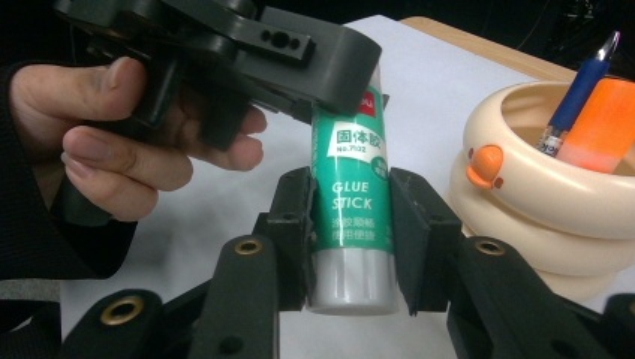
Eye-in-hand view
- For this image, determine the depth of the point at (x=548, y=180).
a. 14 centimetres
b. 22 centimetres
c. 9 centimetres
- a. 14 centimetres
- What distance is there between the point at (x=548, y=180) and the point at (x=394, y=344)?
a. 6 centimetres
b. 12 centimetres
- b. 12 centimetres
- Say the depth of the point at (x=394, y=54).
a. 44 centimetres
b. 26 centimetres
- a. 44 centimetres
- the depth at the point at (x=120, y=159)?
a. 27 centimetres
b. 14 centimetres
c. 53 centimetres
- b. 14 centimetres
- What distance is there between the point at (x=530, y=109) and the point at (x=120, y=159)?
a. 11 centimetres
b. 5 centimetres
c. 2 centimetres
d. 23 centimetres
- d. 23 centimetres
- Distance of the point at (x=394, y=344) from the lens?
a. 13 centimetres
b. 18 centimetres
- b. 18 centimetres
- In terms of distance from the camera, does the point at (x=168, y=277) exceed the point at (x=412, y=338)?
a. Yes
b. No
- a. Yes
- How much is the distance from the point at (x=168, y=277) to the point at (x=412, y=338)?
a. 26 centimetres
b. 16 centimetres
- b. 16 centimetres
